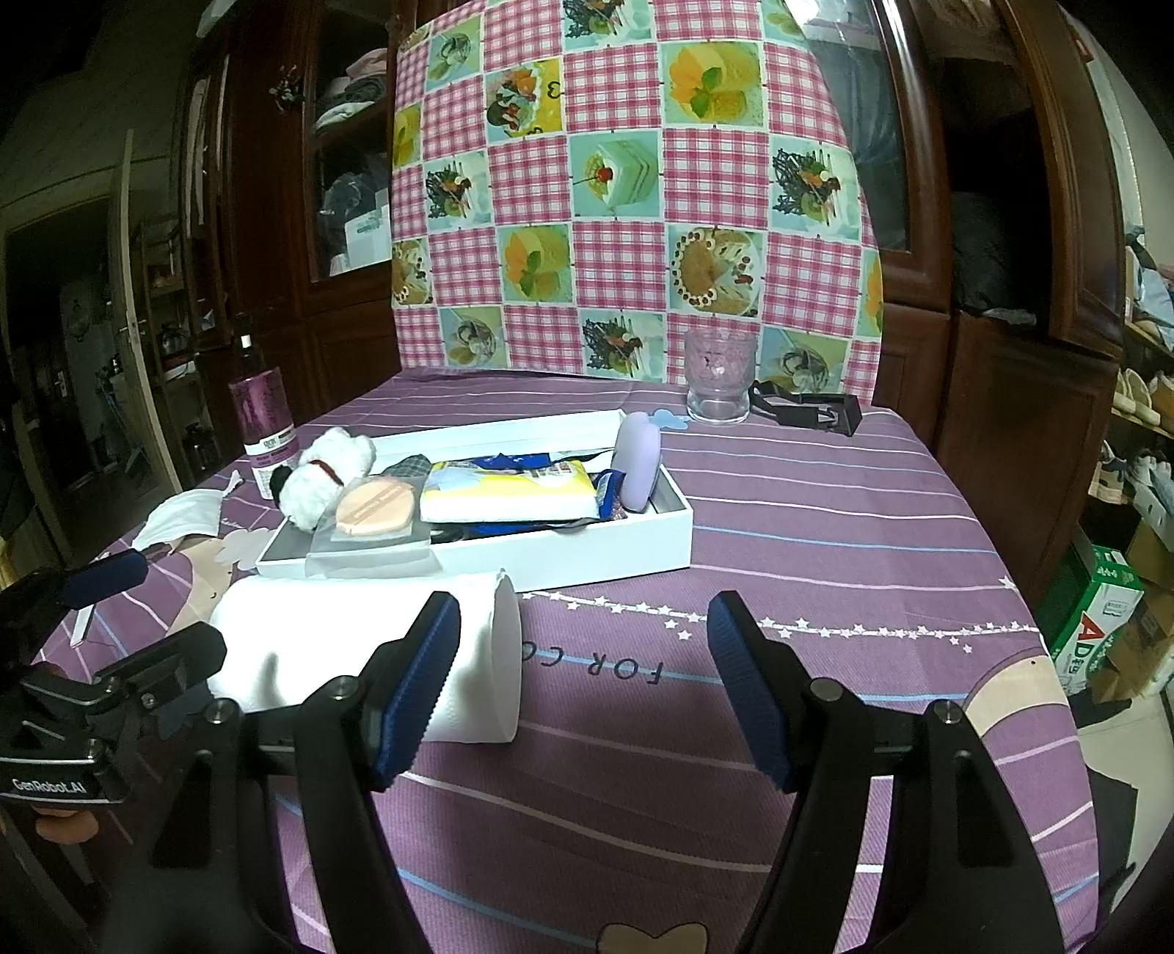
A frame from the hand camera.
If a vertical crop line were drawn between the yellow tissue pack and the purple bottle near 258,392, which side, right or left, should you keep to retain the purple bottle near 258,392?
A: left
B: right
A: left

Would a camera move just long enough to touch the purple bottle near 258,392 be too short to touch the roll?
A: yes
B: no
B: no

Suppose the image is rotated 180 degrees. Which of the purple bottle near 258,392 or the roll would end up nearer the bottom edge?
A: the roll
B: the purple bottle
B: the purple bottle

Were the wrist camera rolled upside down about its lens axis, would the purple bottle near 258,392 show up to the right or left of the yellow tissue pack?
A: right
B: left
A: right

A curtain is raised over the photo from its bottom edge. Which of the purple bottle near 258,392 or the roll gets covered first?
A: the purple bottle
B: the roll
B: the roll

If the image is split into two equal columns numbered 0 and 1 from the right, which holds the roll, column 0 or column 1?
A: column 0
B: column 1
B: column 1

